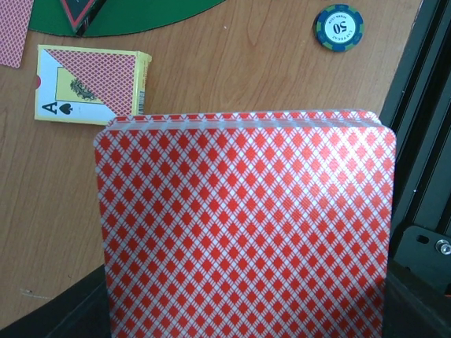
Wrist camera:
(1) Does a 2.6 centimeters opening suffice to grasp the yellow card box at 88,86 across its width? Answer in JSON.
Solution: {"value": false}
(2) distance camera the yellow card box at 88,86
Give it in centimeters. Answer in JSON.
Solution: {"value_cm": 25.9}
